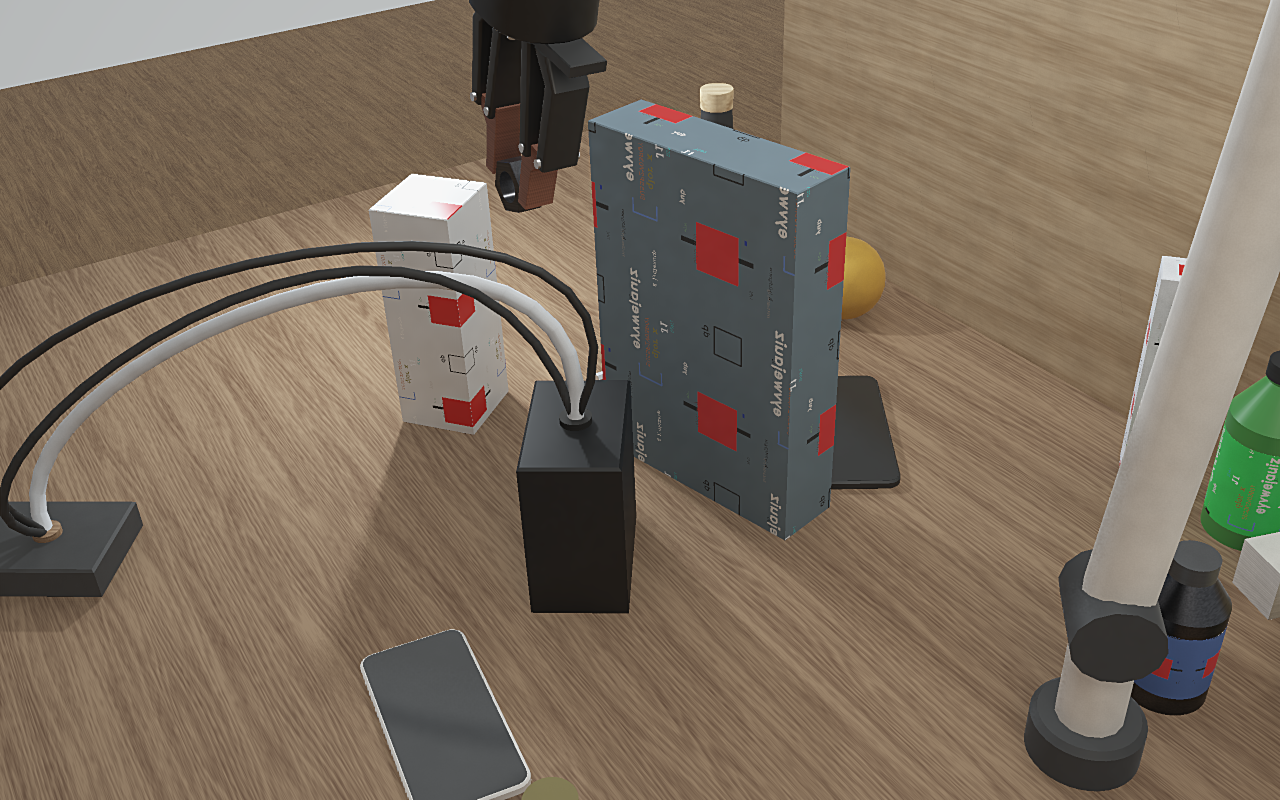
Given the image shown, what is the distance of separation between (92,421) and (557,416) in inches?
19.85

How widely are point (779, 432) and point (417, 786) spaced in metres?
0.355

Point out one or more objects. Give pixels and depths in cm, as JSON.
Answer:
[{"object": "bottle", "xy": [1188, 632], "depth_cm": 80.6}, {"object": "box", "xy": [441, 323], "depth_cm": 108.2}]

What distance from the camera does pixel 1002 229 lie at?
159.2 centimetres

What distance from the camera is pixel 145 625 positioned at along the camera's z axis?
0.949 metres

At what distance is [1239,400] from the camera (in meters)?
0.947

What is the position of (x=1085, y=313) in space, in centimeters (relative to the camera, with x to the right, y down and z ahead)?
(52.1, -10.1, 152.1)

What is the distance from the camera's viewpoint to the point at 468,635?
0.929 m

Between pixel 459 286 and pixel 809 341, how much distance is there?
0.829ft

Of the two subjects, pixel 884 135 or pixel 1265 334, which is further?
pixel 884 135

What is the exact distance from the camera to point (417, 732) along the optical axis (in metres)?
0.844

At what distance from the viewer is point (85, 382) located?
829mm

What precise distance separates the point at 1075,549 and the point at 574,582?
38.1 cm

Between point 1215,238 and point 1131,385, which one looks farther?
point 1131,385

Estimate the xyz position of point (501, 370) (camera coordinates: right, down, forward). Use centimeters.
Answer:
(-12.5, -2.7, 117.1)

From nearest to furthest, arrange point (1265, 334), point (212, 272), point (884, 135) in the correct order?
1. point (212, 272)
2. point (1265, 334)
3. point (884, 135)

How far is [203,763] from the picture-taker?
0.839 meters

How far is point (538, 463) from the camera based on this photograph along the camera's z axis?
0.877 meters
